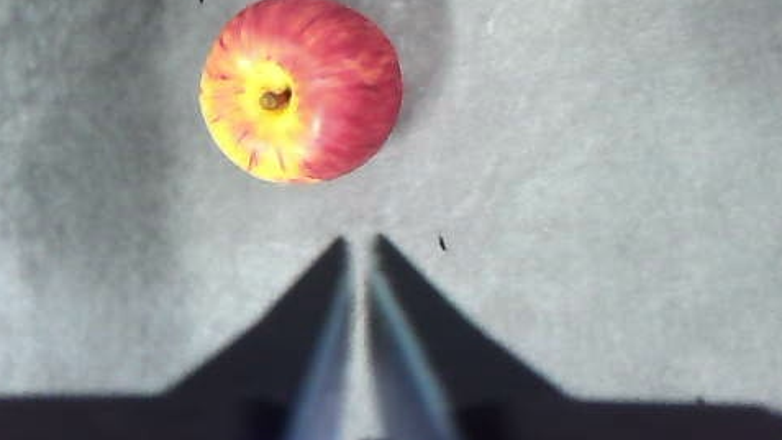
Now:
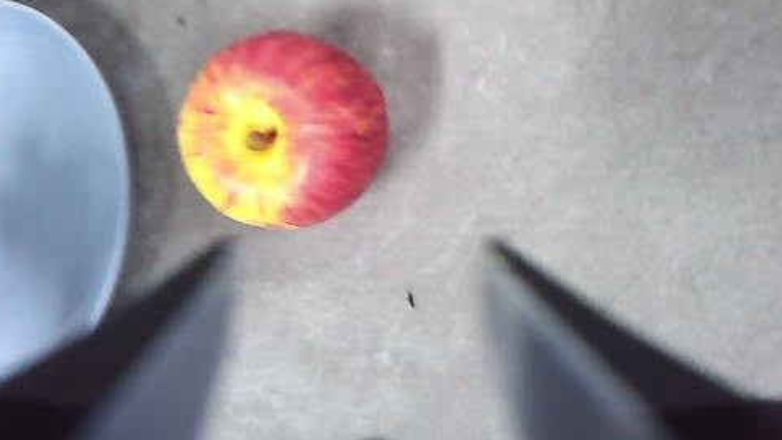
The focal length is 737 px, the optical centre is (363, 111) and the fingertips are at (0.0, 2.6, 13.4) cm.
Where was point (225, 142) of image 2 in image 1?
[241, 104]
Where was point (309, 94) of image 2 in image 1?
[314, 50]
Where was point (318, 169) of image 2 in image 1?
[331, 122]
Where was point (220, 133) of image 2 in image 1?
[236, 97]
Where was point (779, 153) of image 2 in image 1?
out of view
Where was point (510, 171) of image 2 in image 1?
[526, 108]
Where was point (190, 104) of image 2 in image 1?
[207, 72]
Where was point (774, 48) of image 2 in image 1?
out of view
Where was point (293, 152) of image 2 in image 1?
[305, 107]
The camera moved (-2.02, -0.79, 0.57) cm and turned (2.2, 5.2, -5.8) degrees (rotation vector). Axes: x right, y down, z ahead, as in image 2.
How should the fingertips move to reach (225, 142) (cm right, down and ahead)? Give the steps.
Same point in image 1: (241, 104)
Lens distortion: small
Without the rotation = (241, 104) rotated by (-2.2, -5.2, 5.8) degrees = (171, 116)
Parallax in x = 171 - 225 = -54 px
Pixels from centre = 171 - 363 = -192 px
Depth = (focal length * move right - pixels from centre * move ahead) / parallax = (737 * (-2.02) - (-192) * 0.57) / (-54) = (-1488.74 - (-109.44)) / (-54) = -1379.3 / (-54) = 25.5 cm
Right of the camera = (x - centre x) * depth / focal length = (225 - 363) * 25.5 / 737 = -4.8 cm
Down from the camera = (y - centre y) * depth / focal length = (142 - 111) * 25.5 / 737 = 1.1 cm
Offset = (right, down, depth) - fingertips = (-4.8, 1.1, 25.5) - (0.0, 2.6, 13.4) = (-4.8, -1.5, 12.1) cm
If I closed now, would that point be between the fingertips? no
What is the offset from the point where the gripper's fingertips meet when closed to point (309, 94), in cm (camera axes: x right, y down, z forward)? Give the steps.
Same point in image 1: (314, 50)
Lens distortion: small
Without the rotation = (314, 50) rotated by (-2.2, -5.2, 5.8) degrees = (252, 70)
Parallax in x = 252 - 309 = -57 px
Pixels from centre = 252 - 363 = -111 px
Depth = (focal length * move right - pixels from centre * move ahead) / parallax = (737 * (-2.02) - (-111) * 0.57) / (-57) = (-1488.74 - (-63.27)) / (-57) = -1425.47 / (-57) = 25.0 cm
Right of the camera = (x - centre x) * depth / focal length = (309 - 363) * 25.0 / 737 = -1.8 cm
Down from the camera = (y - centre y) * depth / focal length = (94 - 111) * 25.0 / 737 = -0.6 cm
Offset = (right, down, depth) - fingertips = (-1.8, -0.6, 25.0) - (0.0, 2.6, 13.4) = (-1.8, -3.2, 11.6) cm
If I closed now, would that point be between the fingertips? no
